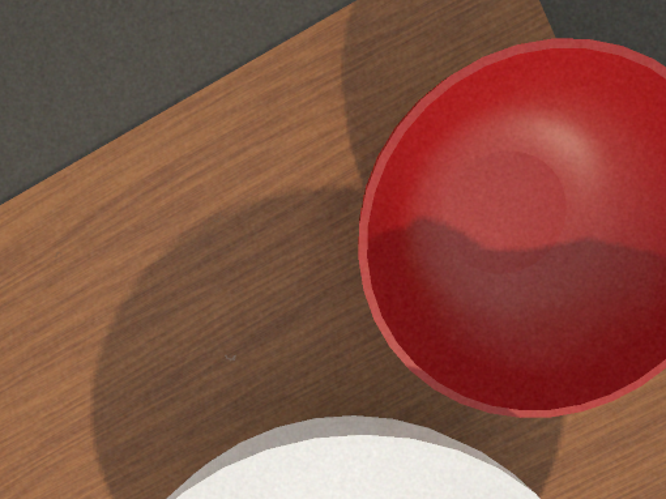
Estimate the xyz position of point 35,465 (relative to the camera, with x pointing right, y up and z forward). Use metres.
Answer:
(-0.136, -0.099, 0.300)

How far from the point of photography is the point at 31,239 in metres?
0.275

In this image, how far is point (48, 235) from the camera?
27.5cm

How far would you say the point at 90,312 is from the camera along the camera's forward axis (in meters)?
0.285

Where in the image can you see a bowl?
[549,227]

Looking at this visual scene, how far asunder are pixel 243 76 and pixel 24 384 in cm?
16.6

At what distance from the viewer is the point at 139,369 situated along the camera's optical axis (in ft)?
0.959

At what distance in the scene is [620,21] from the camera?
0.895 feet

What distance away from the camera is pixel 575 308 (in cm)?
28.3

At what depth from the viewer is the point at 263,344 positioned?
29.4cm

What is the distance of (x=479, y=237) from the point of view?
285mm

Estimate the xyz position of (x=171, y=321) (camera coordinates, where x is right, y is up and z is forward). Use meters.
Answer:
(-0.070, -0.032, 0.288)

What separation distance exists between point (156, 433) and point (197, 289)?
0.071 metres

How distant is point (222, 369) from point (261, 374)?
0.018 meters
